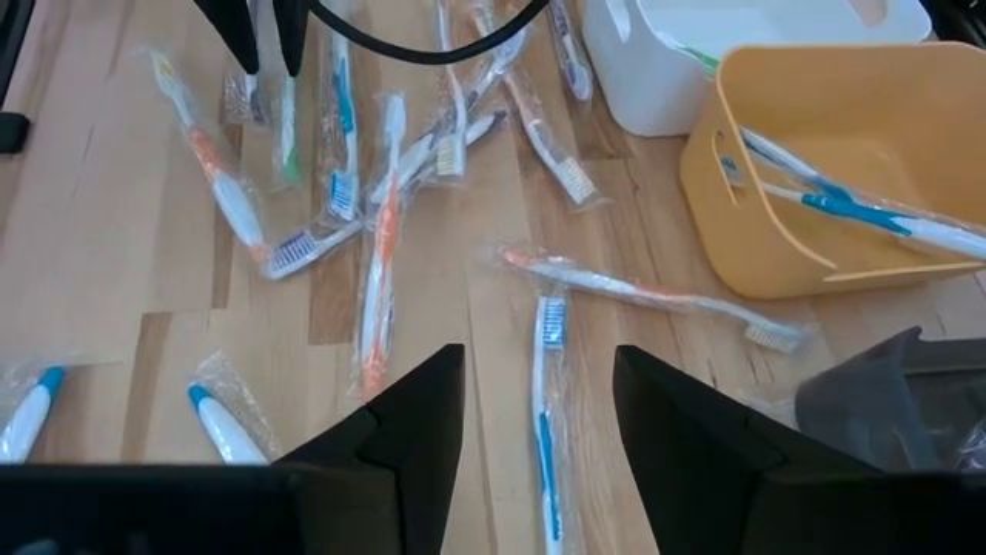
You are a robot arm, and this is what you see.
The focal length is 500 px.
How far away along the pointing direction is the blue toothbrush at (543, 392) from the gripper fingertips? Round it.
14 cm ahead.
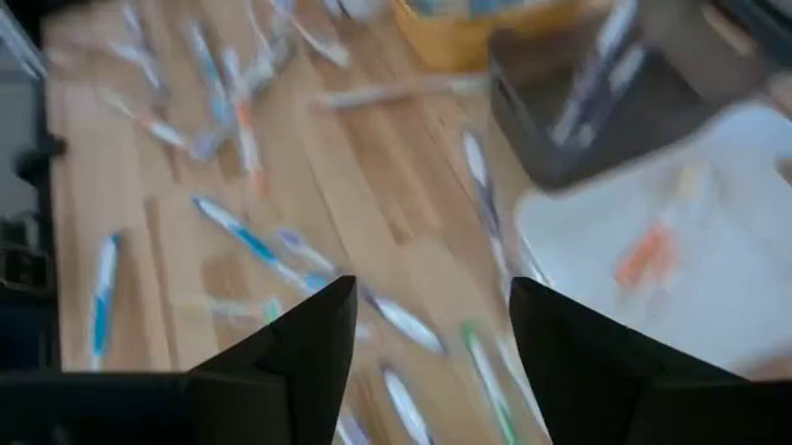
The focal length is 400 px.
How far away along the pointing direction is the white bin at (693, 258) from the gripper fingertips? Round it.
19 cm ahead.
